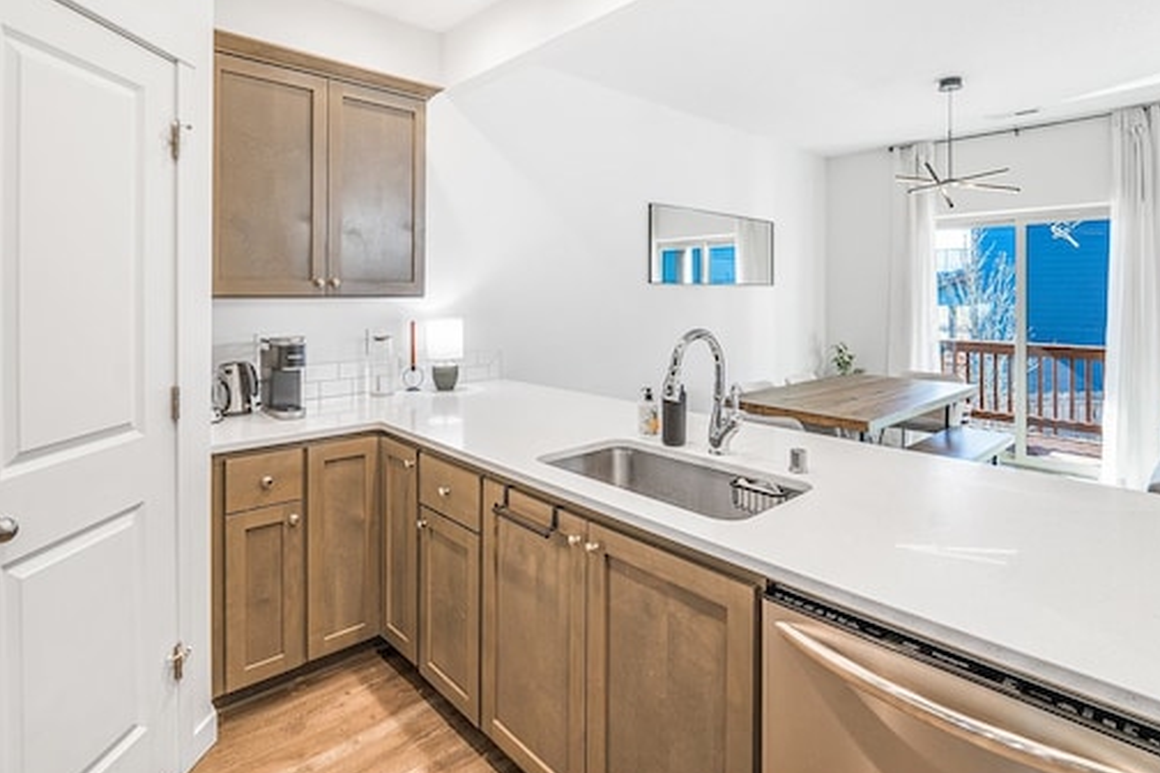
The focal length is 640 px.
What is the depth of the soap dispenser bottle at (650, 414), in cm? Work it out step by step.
Opposite edges: (649, 386), (649, 436)
Real span ≈ 15.9 cm
Span in the image = 436 - 386 = 50 px
Distance = focal length × real span / span in the image = 640 × 15.9 / 50 = 203.5 cm
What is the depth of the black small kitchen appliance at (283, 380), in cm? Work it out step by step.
Opposite edges: (282, 336), (282, 414)
Real span ≈ 30.3 cm
Span in the image = 414 - 336 = 78 px
Distance = focal length × real span / span in the image = 640 × 30.3 / 78 = 248.6 cm
